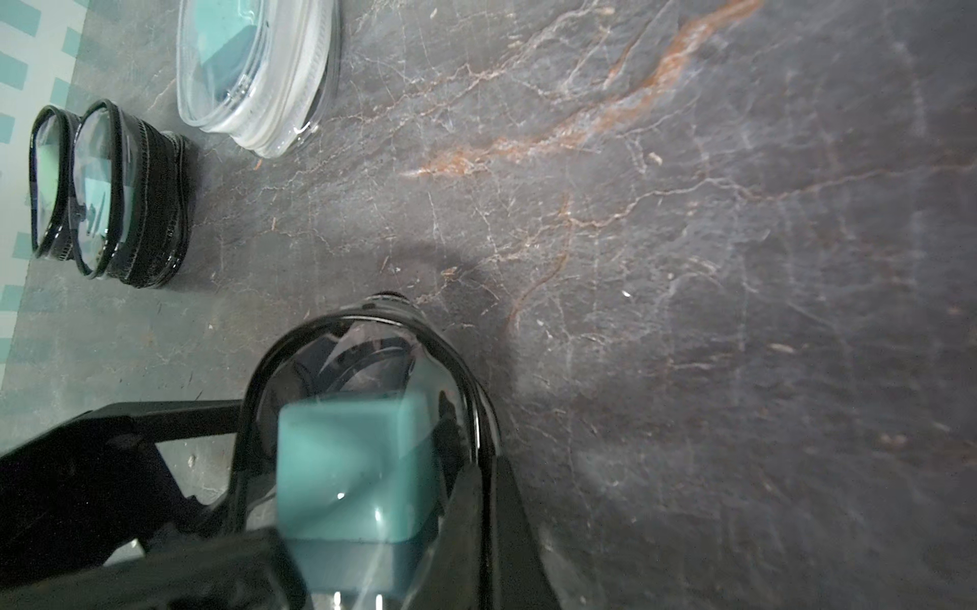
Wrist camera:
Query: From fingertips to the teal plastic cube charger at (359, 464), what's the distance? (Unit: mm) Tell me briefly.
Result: approx 34 mm
